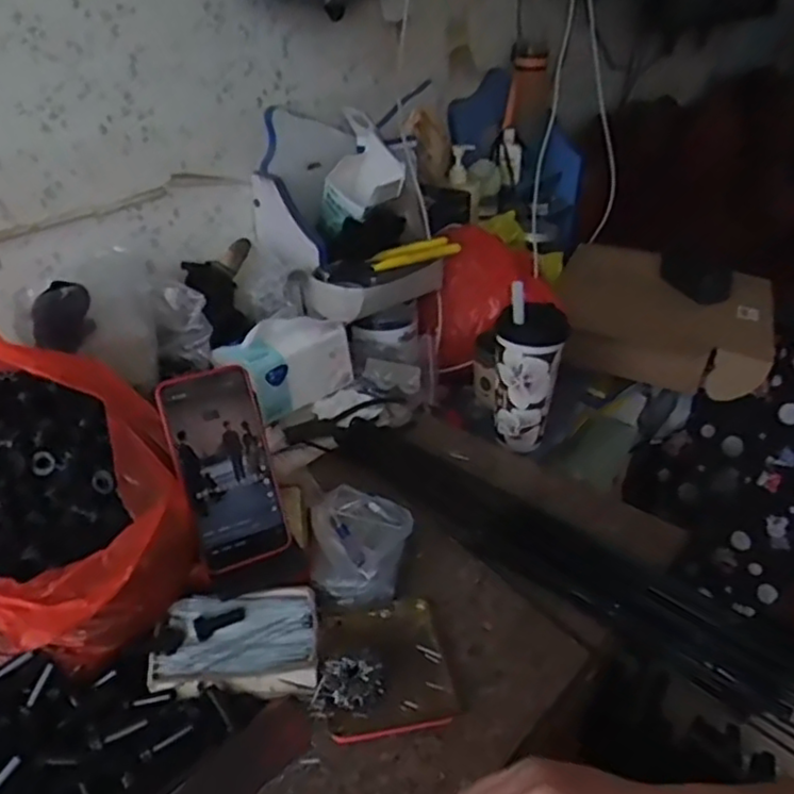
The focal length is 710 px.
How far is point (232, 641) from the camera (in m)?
0.55
